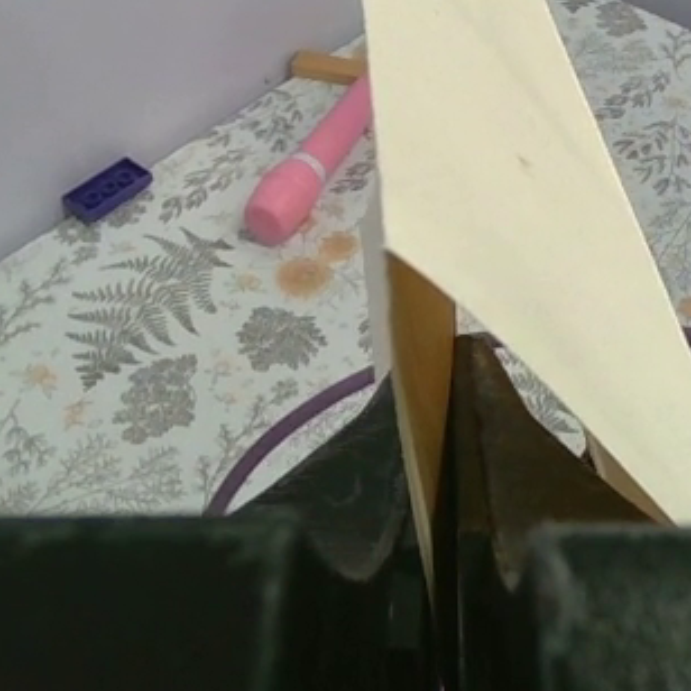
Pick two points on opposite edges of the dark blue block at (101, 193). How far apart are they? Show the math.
Real size ≈ 6.5 cm
Opposite edges: (71, 213), (143, 168)
Apparent size = √((143 − 71)² + (213 − 168)²) = 85 px
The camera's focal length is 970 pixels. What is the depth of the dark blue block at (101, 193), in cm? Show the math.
Distance = focal length × real size / apparent size = 970 × 6.5 / 85 = 74.2 cm
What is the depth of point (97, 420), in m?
0.625
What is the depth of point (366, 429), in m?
0.102
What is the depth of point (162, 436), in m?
0.621
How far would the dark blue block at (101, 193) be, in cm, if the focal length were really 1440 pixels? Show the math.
Distance = focal length × real size / apparent size = 1440 × 6.5 / 85 = 110.1 cm
